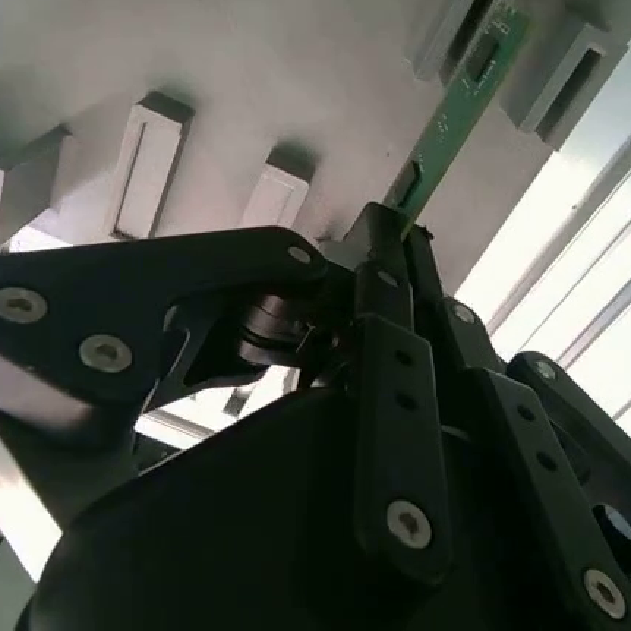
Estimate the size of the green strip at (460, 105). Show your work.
Physical span ~ 5.9 cm
Edges: (399, 208), (517, 12)
Apparent span = sqrt((517 - 399)**2 + (208 - 12)**2) = 229 px
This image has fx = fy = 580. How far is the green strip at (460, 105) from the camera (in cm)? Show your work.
Depth = focal length * physical span / apparent span = 580 * 5.9 / 229 = 14.9 cm
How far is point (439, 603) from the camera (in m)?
0.065
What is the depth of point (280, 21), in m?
0.184
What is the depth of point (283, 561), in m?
0.063
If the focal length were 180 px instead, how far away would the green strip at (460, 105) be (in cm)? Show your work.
Depth = focal length * physical span / apparent span = 180 * 5.9 / 229 = 4.6 cm
